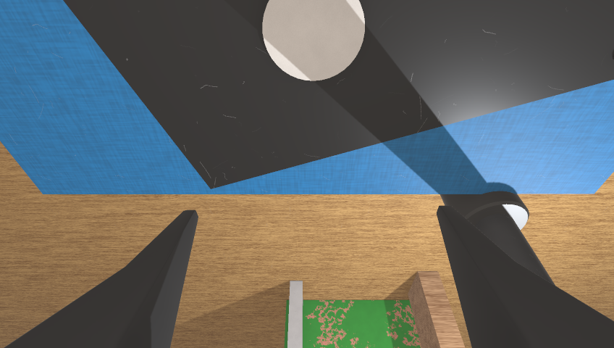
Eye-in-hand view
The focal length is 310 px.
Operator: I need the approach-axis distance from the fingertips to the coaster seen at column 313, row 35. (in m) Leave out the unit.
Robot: 0.200
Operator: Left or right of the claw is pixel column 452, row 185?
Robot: right
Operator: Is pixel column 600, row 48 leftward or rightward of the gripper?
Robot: right
